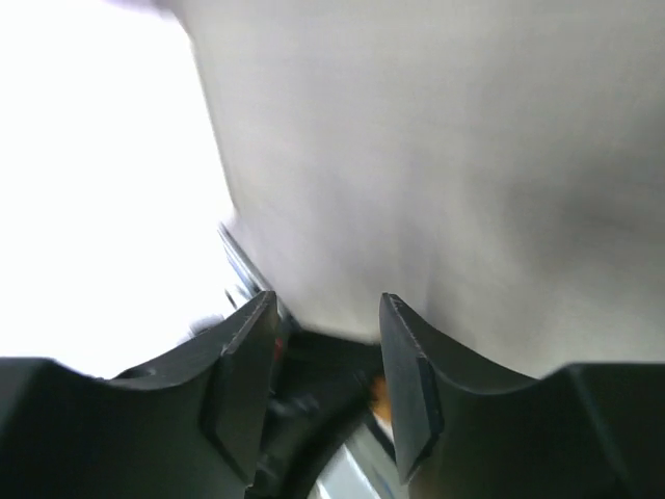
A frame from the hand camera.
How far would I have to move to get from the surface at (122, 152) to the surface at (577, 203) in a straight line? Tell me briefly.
That's roughly 74.7 centimetres.

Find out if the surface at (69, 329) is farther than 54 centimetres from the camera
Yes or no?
yes

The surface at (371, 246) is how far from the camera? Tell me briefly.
It's roughly 26.9 centimetres from the lens.

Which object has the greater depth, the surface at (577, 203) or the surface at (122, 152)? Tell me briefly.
It would be the surface at (122, 152).

